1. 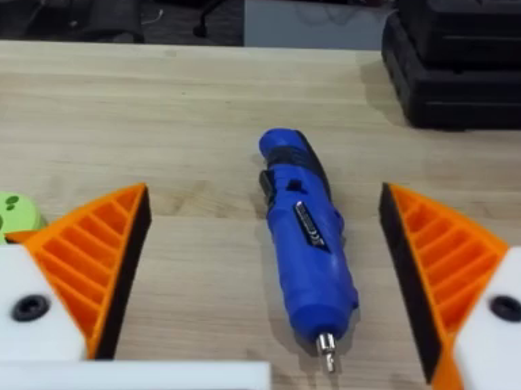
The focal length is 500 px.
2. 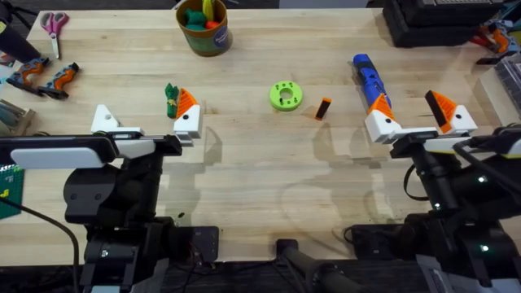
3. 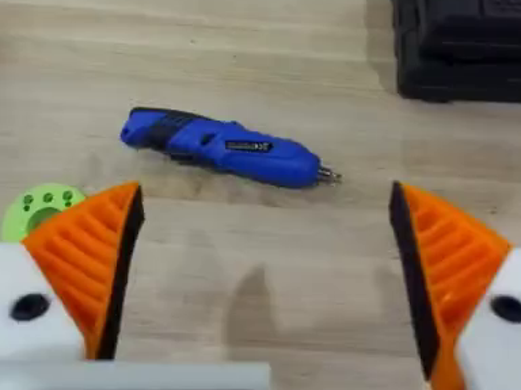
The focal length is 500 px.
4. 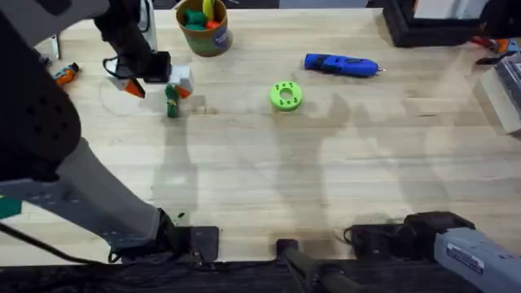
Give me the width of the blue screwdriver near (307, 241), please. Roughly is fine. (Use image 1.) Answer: 47 mm.
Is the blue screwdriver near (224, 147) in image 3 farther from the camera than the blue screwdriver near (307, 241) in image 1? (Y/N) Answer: Y.
